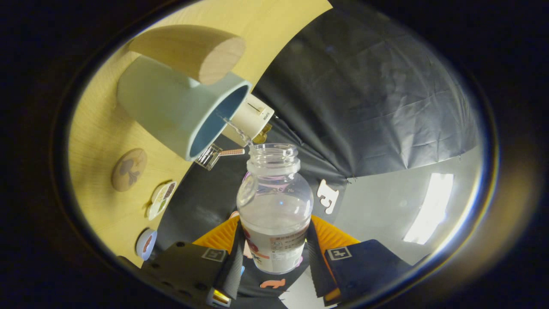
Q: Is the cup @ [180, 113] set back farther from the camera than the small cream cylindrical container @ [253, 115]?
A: no
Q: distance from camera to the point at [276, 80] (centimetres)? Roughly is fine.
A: Somewhere near 85 cm.
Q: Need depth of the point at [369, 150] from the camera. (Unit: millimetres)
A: I'd say 1125 mm.
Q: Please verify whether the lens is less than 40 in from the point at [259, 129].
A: yes
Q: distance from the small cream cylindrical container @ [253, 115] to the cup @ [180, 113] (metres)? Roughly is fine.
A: They're about 0.41 m apart.
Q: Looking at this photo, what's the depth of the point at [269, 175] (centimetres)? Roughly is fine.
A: About 10 cm.
